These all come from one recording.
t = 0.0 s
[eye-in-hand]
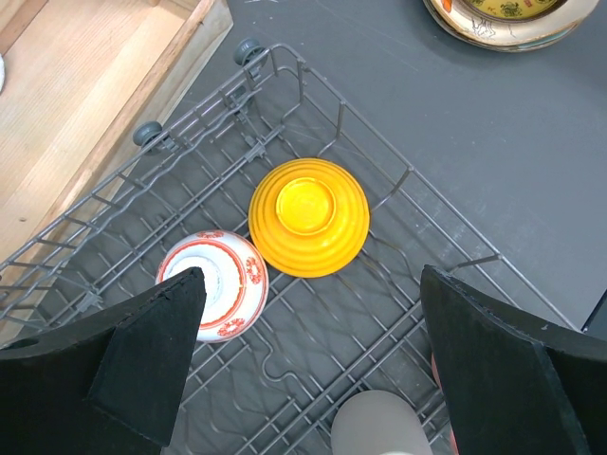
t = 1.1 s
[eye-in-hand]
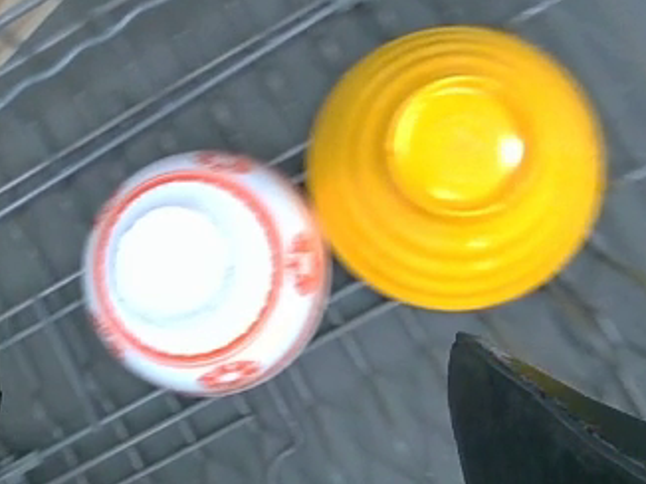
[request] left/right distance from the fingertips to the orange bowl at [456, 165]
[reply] right 92 millimetres
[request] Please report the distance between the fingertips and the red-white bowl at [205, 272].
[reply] 155 millimetres
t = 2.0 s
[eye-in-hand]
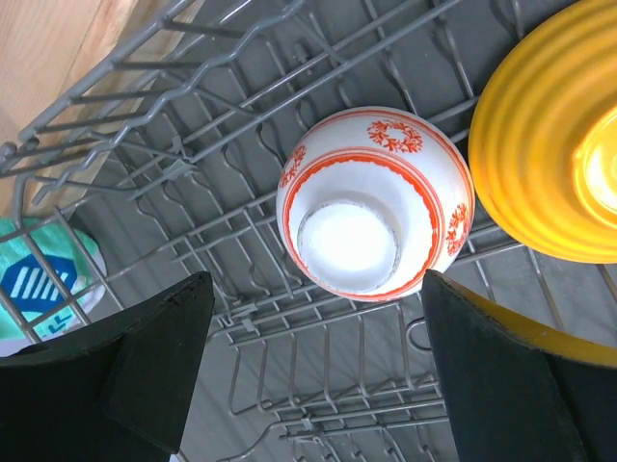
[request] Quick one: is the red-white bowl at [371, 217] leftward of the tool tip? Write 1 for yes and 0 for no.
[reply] 0
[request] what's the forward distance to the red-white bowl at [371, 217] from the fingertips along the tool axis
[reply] 29 millimetres
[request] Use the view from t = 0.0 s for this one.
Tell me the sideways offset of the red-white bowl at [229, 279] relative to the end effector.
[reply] left 73 millimetres
